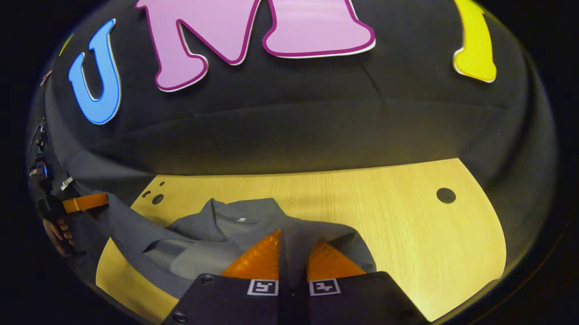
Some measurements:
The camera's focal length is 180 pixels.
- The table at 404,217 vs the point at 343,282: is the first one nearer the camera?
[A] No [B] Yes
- [A] No
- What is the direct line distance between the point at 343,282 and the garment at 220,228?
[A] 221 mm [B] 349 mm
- [B] 349 mm
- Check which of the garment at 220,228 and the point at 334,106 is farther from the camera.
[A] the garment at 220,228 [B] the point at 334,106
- [A] the garment at 220,228
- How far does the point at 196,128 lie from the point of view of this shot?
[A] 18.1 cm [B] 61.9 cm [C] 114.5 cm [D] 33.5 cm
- [D] 33.5 cm
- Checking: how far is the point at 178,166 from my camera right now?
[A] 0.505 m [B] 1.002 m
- [A] 0.505 m
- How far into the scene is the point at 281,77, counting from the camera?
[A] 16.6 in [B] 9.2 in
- [B] 9.2 in
